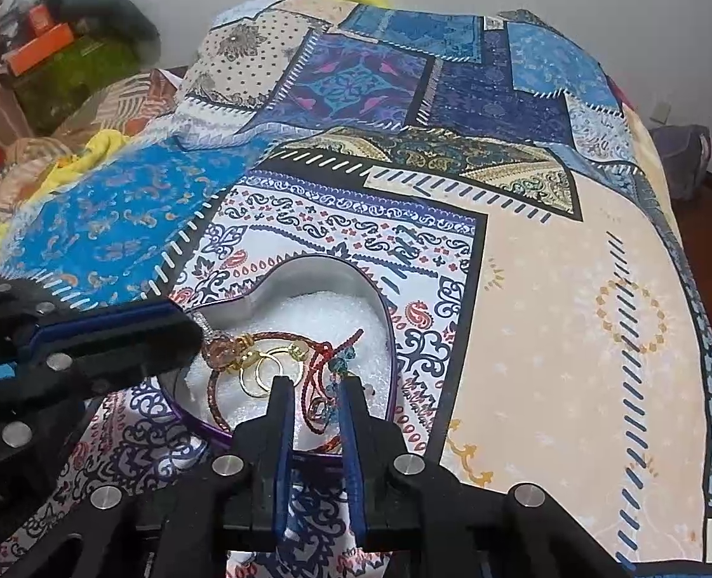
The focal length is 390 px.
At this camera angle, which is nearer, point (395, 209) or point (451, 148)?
point (395, 209)

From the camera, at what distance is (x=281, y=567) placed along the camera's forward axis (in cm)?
11.7

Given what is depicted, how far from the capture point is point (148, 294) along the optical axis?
0.707 ft

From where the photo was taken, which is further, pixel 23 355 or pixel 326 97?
pixel 326 97

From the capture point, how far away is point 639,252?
0.235 meters

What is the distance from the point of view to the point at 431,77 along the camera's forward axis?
51.6cm

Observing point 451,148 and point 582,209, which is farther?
point 451,148

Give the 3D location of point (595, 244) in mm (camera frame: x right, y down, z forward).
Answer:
(169, -31, 238)

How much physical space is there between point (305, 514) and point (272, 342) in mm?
74

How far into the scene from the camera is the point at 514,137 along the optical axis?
416mm

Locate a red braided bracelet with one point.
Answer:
(213,397)

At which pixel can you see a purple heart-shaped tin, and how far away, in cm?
(385, 343), 15.6 cm

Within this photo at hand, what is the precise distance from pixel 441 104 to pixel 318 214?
1.072 ft

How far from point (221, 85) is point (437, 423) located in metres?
0.533

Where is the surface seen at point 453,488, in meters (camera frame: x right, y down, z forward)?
(0.021, 0.041, 0.073)

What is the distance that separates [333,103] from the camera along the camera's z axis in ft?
1.548

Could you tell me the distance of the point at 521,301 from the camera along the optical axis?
208 mm

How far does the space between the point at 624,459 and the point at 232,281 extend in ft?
0.746

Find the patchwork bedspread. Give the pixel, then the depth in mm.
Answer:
(576,318), 201 mm

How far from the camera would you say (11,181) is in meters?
0.654
